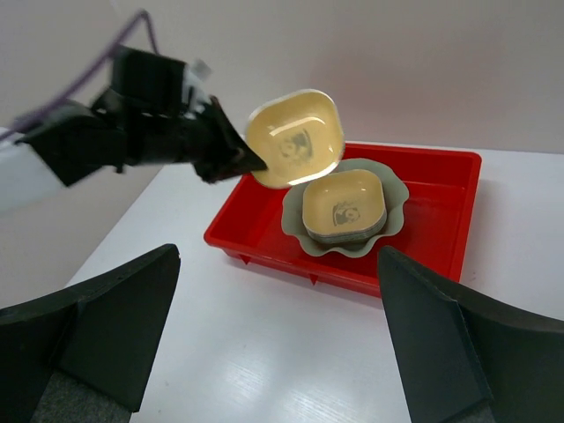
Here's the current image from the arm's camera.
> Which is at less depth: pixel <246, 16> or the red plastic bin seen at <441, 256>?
The red plastic bin seen at <441, 256>
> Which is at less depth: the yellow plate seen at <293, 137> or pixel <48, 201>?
The yellow plate seen at <293, 137>
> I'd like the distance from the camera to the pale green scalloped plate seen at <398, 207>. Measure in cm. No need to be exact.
Around 58 cm
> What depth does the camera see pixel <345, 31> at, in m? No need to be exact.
Around 0.62 m
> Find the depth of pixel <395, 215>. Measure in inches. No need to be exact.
Around 23 in
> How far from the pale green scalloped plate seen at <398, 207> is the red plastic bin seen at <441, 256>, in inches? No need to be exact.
Around 4 in
